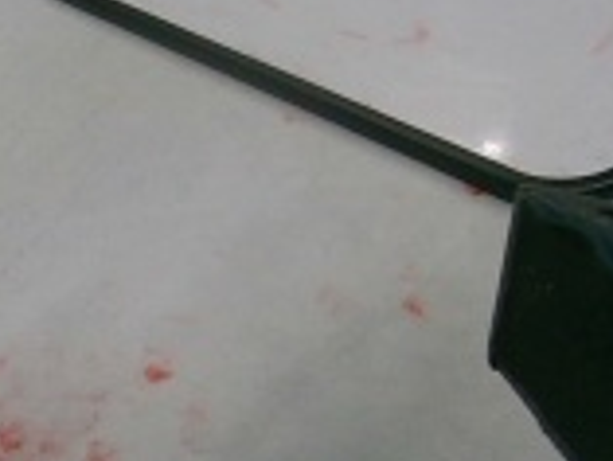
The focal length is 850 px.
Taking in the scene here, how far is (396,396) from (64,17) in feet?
0.43

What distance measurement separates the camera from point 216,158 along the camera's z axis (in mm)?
176

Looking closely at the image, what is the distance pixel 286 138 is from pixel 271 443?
0.224 feet

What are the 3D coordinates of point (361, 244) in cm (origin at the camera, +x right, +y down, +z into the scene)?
(0.9, 0.3, 16.0)

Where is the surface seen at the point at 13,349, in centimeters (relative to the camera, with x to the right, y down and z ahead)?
(-5.4, 2.2, 14.8)

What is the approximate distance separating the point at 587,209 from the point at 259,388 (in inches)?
2.46

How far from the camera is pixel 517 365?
10.9 cm

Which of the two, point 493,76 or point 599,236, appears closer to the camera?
point 599,236

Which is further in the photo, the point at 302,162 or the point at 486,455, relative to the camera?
the point at 302,162

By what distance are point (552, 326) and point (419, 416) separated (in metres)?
0.04

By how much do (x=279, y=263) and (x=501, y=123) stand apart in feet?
0.17

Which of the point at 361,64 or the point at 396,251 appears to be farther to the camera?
the point at 361,64

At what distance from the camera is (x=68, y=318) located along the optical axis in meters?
0.15

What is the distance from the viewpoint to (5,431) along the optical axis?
13.7cm

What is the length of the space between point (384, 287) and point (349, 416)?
2.6cm

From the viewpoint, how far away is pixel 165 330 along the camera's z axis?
5.90 inches

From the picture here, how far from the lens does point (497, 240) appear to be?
0.16 metres

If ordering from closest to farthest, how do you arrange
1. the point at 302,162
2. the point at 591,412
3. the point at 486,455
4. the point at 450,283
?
the point at 591,412
the point at 486,455
the point at 450,283
the point at 302,162

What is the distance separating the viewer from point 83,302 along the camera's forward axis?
0.15m

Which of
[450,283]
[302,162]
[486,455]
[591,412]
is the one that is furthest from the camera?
[302,162]

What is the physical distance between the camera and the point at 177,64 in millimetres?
195

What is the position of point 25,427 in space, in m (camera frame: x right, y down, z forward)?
(-0.048, 0.034, 0.138)

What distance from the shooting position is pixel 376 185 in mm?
169
